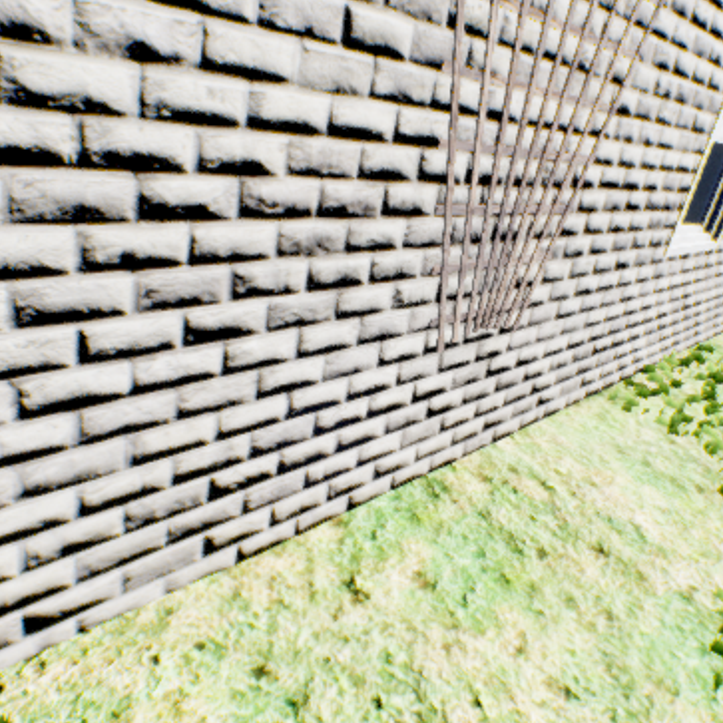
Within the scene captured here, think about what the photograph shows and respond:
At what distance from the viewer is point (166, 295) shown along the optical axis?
170 centimetres

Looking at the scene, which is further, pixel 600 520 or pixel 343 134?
pixel 600 520

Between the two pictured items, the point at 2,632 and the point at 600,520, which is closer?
the point at 2,632

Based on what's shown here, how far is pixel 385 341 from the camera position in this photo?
2369 mm

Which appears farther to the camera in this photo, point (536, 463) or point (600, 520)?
point (536, 463)

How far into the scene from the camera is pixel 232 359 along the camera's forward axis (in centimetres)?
194

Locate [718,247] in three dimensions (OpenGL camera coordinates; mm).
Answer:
(2798, 892, -4592)

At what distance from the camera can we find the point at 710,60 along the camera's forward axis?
3.10 metres

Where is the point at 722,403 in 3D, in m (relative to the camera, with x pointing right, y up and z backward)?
(2.56, -0.30, -4.17)

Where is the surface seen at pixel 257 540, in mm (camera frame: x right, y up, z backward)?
(-352, -645, -2410)

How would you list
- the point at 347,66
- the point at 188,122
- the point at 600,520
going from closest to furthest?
the point at 188,122
the point at 347,66
the point at 600,520

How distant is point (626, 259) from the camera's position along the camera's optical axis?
11.5 ft

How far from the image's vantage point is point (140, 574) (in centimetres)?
210

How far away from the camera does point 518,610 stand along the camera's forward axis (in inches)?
90.4

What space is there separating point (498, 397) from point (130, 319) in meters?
2.00

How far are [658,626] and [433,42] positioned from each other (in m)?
2.21

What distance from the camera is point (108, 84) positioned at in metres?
1.39

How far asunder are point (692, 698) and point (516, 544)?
2.79 feet

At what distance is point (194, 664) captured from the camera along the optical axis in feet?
6.42

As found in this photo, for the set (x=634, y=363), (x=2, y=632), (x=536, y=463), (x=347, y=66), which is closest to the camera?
(x=347, y=66)

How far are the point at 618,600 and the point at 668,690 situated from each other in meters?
0.40

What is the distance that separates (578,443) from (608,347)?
2.51ft

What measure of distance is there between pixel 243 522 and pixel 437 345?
0.97 metres
